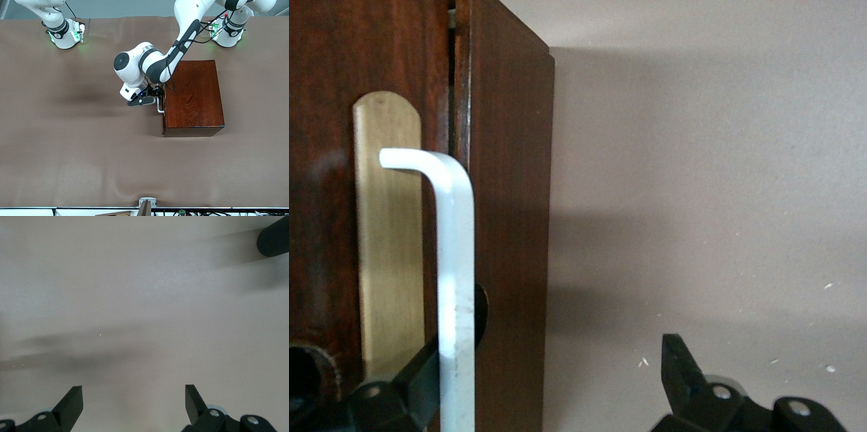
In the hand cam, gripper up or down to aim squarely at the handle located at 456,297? up
